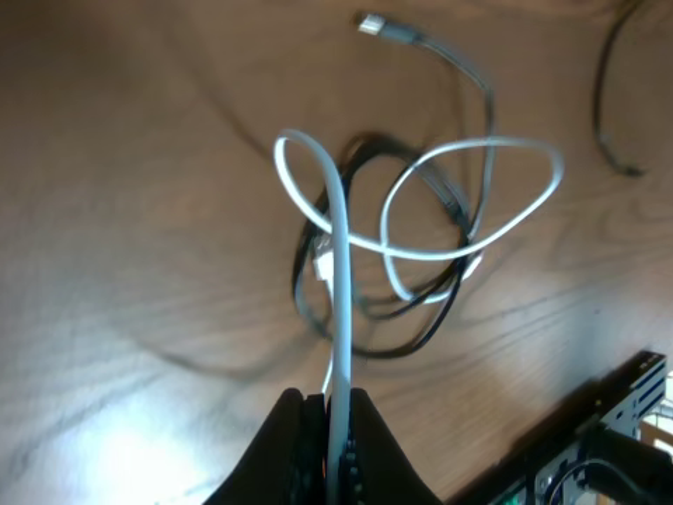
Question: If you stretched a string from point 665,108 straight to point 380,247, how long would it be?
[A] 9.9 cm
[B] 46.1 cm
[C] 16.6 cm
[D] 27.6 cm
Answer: [B] 46.1 cm

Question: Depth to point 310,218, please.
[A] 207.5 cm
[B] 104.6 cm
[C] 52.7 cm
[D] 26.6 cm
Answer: [D] 26.6 cm

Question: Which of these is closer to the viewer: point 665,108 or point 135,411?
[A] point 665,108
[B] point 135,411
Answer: [B] point 135,411

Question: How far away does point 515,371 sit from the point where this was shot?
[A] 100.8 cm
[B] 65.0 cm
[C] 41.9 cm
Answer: [C] 41.9 cm

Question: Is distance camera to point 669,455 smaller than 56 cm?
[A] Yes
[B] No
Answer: [A] Yes

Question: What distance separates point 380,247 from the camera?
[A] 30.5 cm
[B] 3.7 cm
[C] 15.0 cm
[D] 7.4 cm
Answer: [A] 30.5 cm

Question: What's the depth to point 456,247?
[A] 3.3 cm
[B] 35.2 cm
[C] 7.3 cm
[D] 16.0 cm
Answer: [B] 35.2 cm

